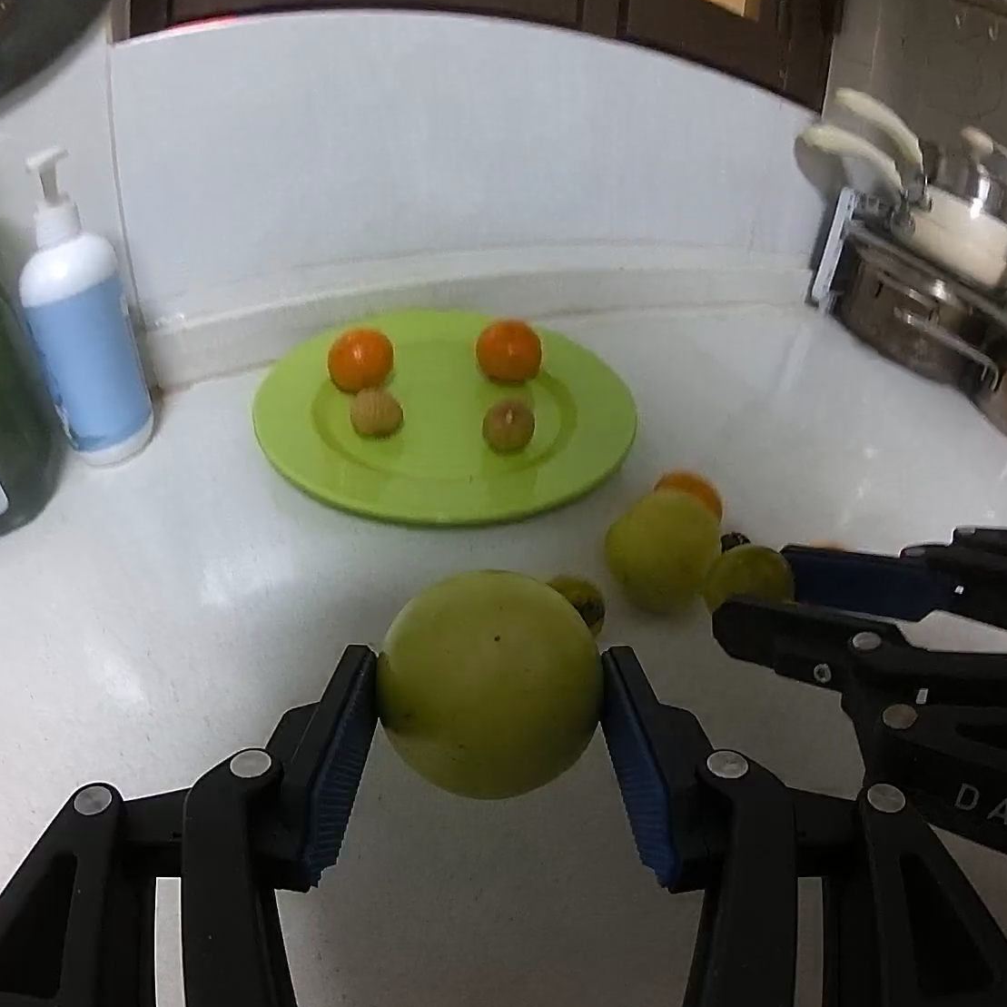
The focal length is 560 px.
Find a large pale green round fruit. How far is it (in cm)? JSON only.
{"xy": [486, 664], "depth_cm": 9.8}
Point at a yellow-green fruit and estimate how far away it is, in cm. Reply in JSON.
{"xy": [663, 545], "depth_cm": 20.9}
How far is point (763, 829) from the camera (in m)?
0.061
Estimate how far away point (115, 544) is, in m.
0.239
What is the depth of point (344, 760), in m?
0.088
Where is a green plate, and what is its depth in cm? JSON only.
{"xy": [436, 471], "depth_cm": 28.6}
